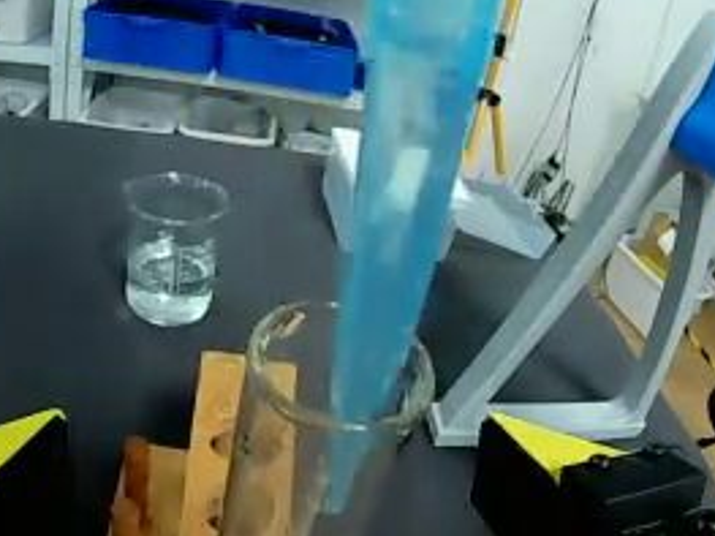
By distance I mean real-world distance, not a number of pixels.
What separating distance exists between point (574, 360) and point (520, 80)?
2.163 metres

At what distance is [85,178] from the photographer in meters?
0.489

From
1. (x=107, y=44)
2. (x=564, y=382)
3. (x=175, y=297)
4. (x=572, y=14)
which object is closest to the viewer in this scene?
(x=175, y=297)

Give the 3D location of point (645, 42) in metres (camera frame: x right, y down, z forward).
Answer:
(1.401, -1.017, 2.325)

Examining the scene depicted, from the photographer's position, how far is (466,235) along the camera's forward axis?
0.563m

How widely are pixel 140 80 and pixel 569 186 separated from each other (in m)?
1.983

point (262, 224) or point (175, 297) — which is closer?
point (175, 297)

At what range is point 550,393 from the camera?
0.396 metres

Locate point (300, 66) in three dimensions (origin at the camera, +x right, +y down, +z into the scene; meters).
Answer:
(-0.161, -0.593, 1.615)

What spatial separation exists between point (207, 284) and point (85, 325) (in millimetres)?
85

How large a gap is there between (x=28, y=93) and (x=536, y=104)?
207.9 cm

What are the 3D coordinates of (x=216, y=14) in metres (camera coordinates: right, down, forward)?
(-0.502, -0.925, 1.909)

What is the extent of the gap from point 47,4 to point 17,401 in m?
1.817

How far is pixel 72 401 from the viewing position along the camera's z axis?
11.18 inches

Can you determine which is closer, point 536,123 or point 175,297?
point 175,297

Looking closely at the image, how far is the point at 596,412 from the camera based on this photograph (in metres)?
0.361

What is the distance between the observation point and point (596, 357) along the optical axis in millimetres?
444

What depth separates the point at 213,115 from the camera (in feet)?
6.481

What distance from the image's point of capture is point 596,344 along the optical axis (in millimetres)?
461

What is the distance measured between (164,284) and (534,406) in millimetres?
246

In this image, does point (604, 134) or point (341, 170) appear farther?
point (604, 134)

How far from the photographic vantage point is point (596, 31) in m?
2.268

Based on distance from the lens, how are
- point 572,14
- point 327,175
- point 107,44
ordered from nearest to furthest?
point 327,175 < point 107,44 < point 572,14
